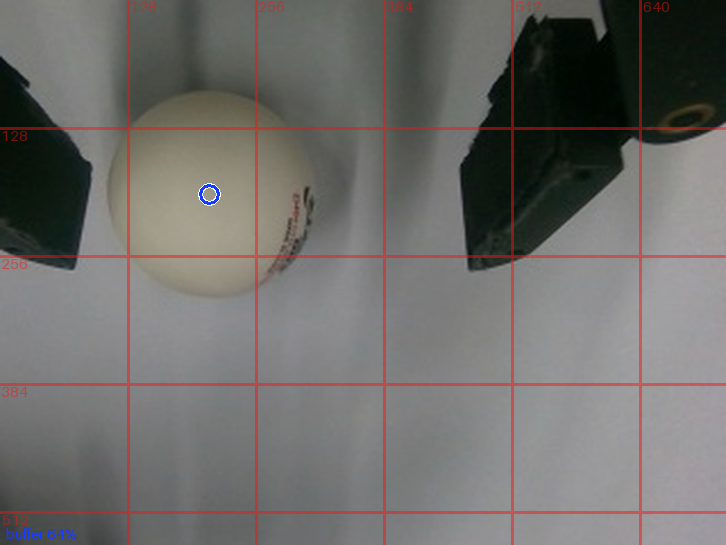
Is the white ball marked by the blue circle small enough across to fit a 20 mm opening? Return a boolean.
false
